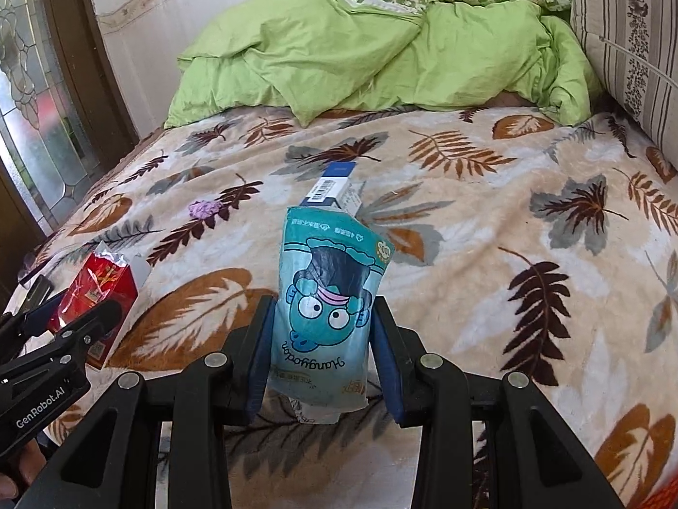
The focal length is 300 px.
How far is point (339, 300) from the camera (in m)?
0.105
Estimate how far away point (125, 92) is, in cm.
94.1
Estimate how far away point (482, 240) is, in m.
0.237
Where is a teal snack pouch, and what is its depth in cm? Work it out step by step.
Location: (327, 312)
Edge pixels: (278, 295), (371, 312)
Size in pixels = √((371 − 278)² + (312 − 295)²) = 95 px
Actual size ≈ 3.5 cm
Depth = focal length × actual size / size in pixels = 300 × 3.5 / 95 = 11.1 cm
